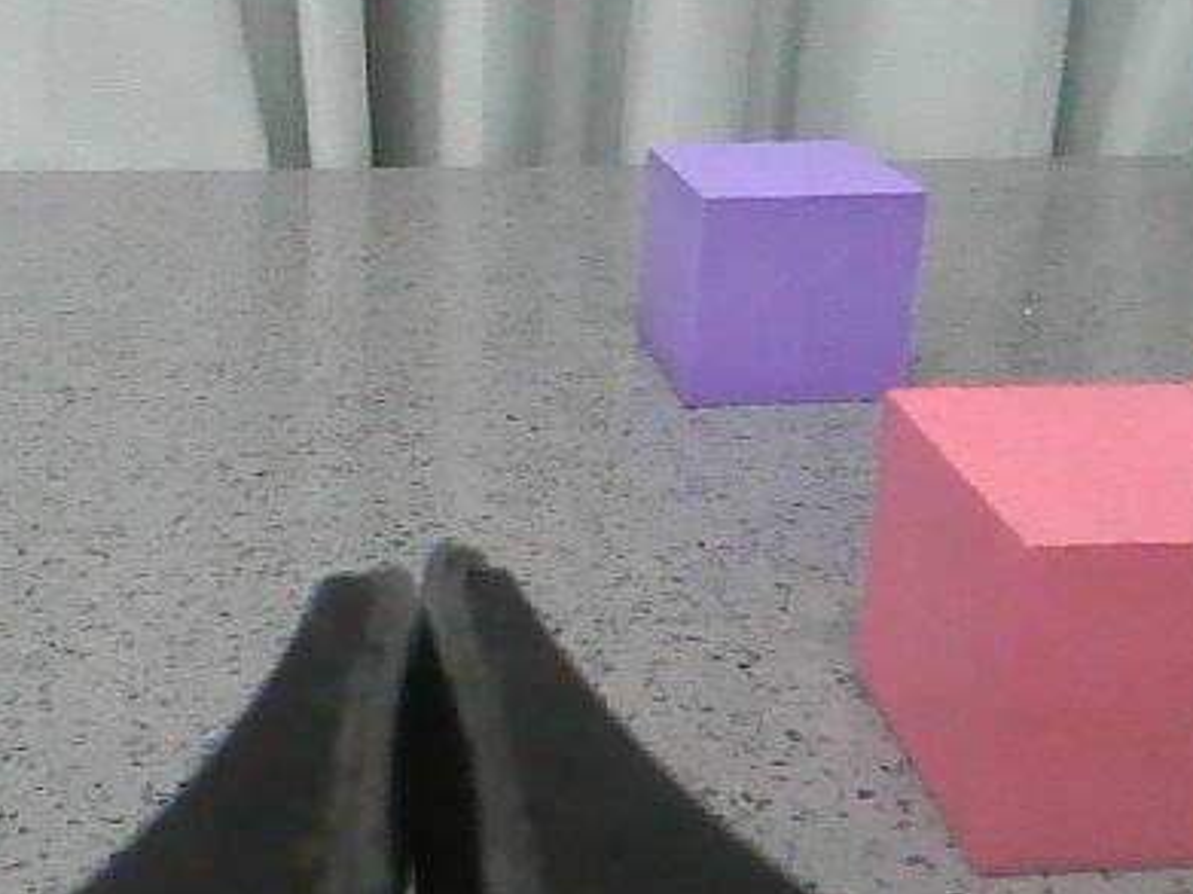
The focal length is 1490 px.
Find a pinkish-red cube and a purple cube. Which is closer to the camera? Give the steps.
Pinkish-red cube: pixel (1124, 648), depth ≈ 22.5 cm
Purple cube: pixel (785, 245), depth ≈ 39.5 cm
Depths: 22.5 < 39.5
Answer: pinkish-red cube
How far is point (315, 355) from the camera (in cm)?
44.8
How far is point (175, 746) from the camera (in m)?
0.269
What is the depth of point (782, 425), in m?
0.399
